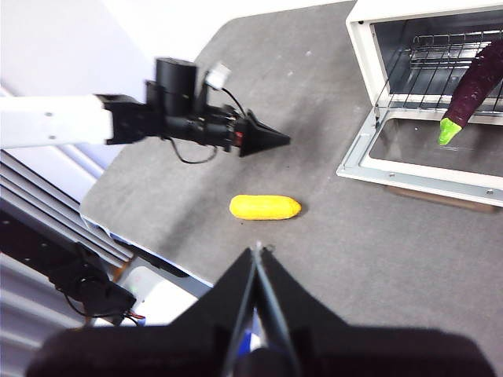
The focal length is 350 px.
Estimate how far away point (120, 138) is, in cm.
45.6
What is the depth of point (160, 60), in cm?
44.9
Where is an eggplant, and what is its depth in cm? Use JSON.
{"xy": [482, 76], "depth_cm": 45.2}
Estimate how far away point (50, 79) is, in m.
1.364
